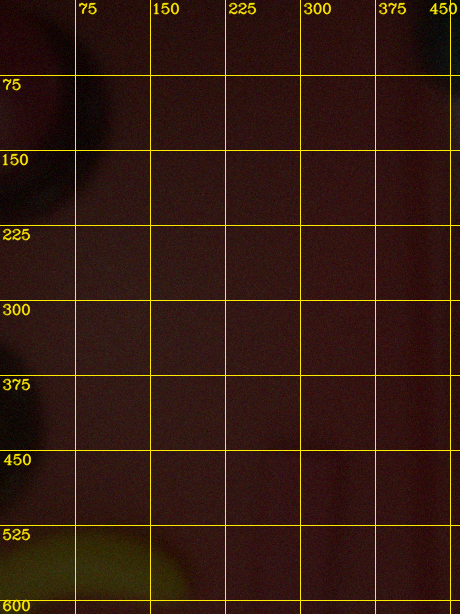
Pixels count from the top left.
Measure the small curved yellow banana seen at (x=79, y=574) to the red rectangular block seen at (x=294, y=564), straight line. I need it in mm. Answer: 84 millimeters.
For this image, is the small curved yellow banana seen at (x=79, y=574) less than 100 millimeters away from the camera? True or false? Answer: False.
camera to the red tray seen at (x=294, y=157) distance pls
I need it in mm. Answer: 291 millimeters.
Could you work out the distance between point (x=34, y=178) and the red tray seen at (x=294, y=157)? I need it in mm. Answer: 104 millimeters.
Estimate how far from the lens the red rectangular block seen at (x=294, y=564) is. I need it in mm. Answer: 268 millimeters.
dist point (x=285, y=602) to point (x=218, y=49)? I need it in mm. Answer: 228 millimeters.
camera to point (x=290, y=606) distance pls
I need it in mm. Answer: 266 millimeters.
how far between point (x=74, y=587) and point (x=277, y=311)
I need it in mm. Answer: 136 millimeters.
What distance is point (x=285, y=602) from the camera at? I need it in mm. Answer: 267 millimeters.
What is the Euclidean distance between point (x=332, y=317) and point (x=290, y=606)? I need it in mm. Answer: 117 millimeters.
